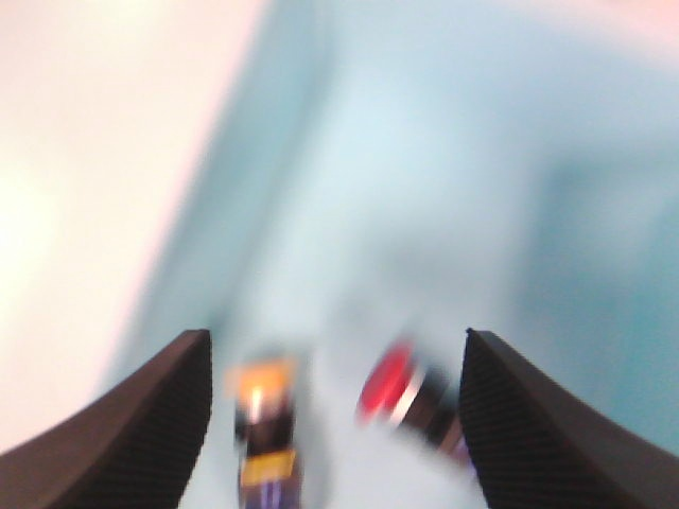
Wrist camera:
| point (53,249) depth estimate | 12.3 in |
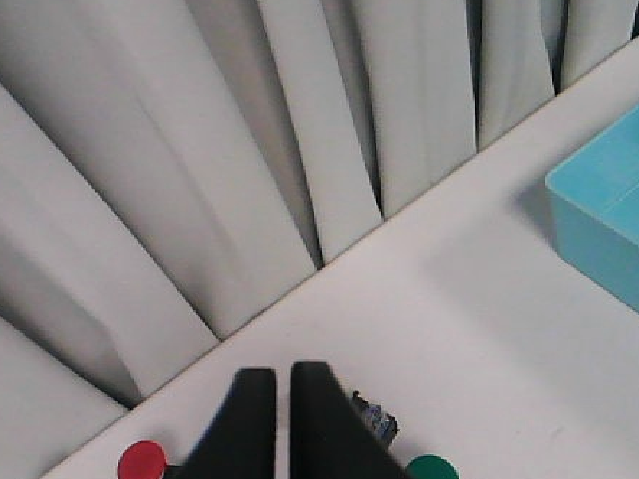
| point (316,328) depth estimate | 26.2 in |
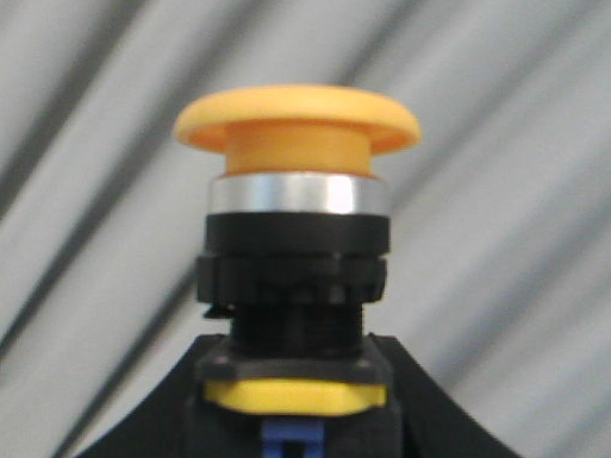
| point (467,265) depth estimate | 17.9 in |
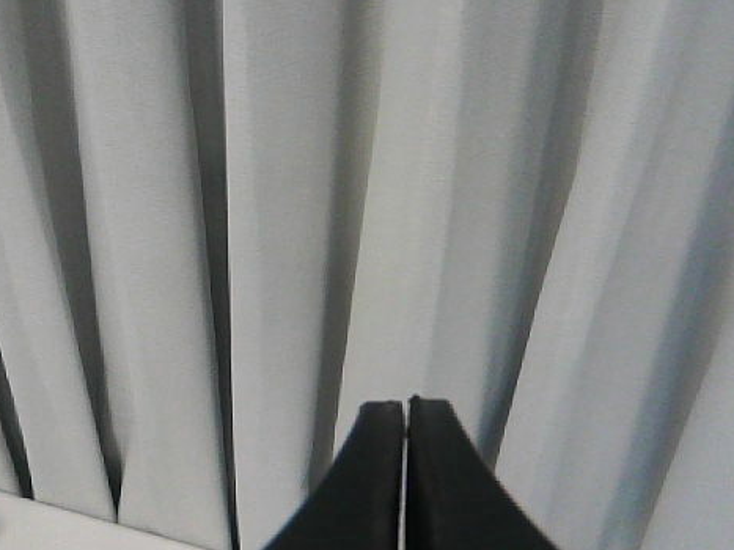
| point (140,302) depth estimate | 23.1 in |
